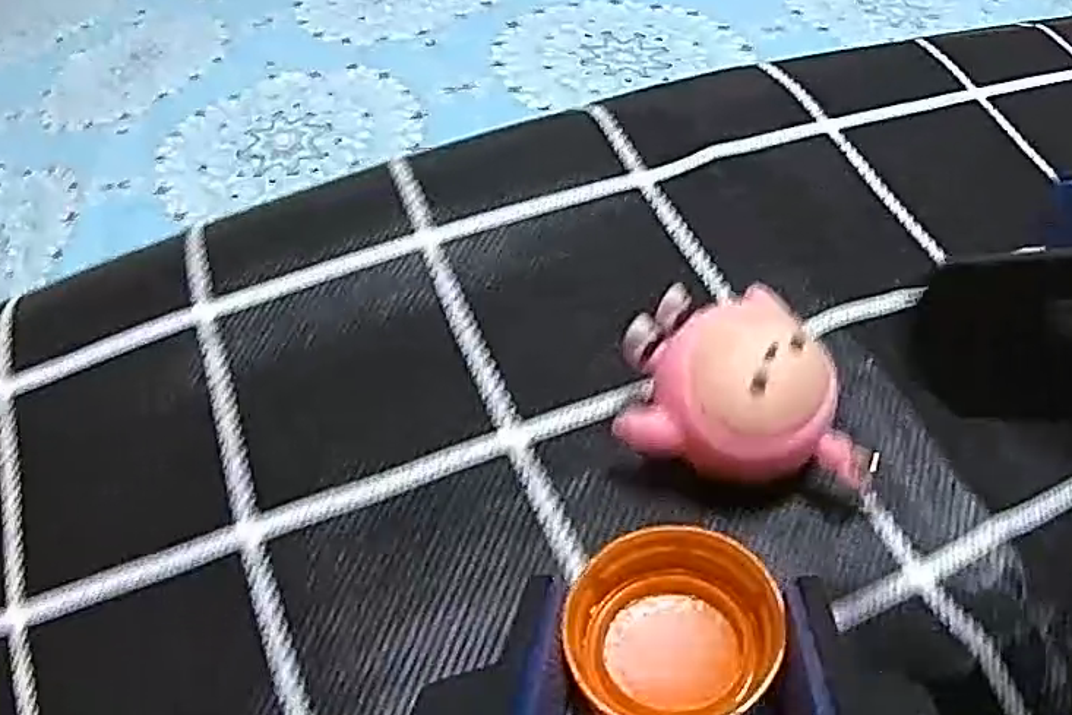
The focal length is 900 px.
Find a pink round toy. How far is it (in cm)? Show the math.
Pixel: (733, 395)
Opposite edges: (737, 483), (739, 294)
Apparent size = sqrt((739 - 737)**2 + (483 - 294)**2) = 189 px
Real size ~ 2.8 cm
Distance = focal length * real size / apparent size = 900 * 2.8 / 189 = 13.3 cm
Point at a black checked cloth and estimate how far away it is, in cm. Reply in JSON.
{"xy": [65, 497], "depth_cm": 12.7}
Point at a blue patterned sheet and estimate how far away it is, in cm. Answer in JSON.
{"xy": [386, 0], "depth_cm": 76.1}
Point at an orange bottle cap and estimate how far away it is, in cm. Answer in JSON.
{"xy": [674, 654], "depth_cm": 11.6}
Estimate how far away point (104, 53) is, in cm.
72.1
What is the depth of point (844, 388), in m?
0.149
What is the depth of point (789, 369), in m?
0.126
